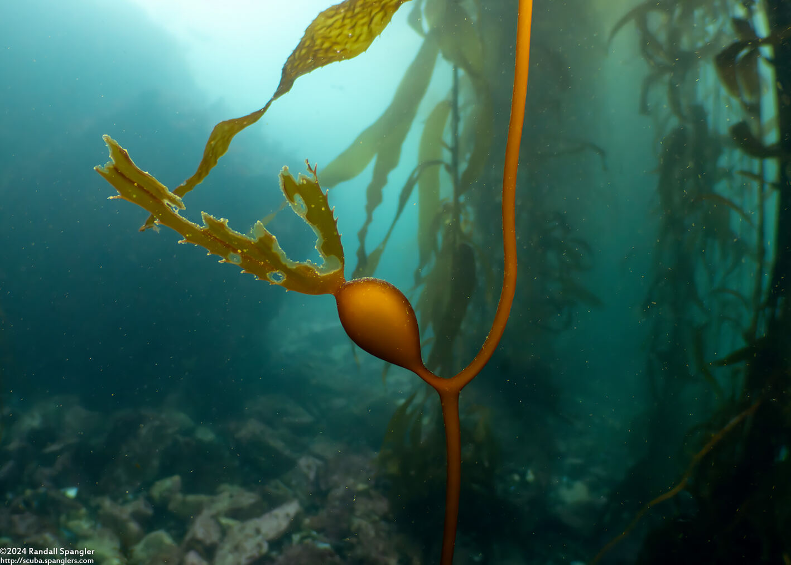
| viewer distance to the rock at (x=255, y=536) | 103.1 cm |
